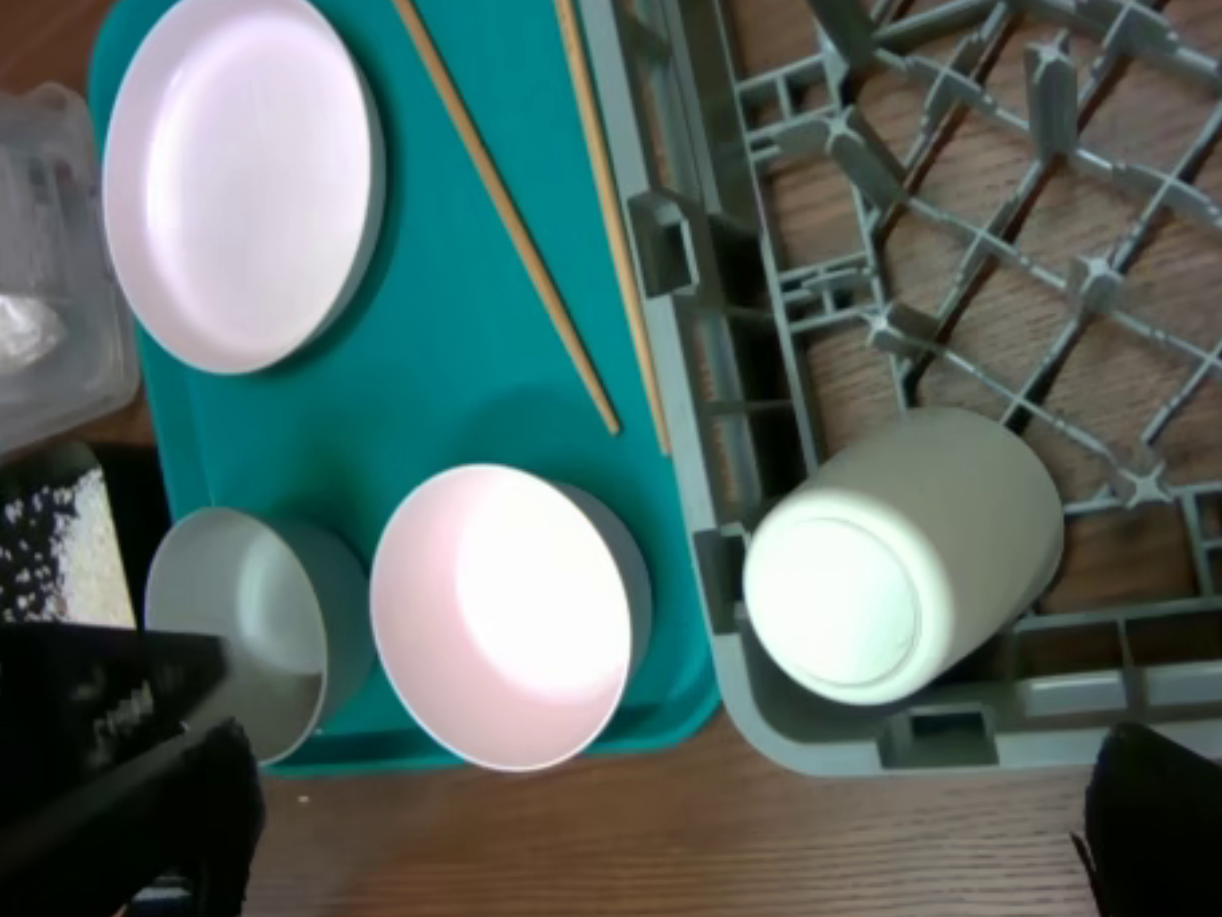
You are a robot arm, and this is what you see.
In the photo, the white cup @ column 907, row 548 appears, relative to the white plate @ column 245, row 194, more to the right.
The vertical direction in the picture that takes the white plate @ column 245, row 194 to the chopstick @ column 590, row 384 is down.
If the white cup @ column 907, row 548 were picked up and set down at the chopstick @ column 590, row 384, it would have traveled across the image to the left.
versus the chopstick @ column 590, row 384, the white cup @ column 907, row 548 in camera depth: closer
toward the white plate @ column 245, row 194, the camera-relative depth direction for the white cup @ column 907, row 548: farther
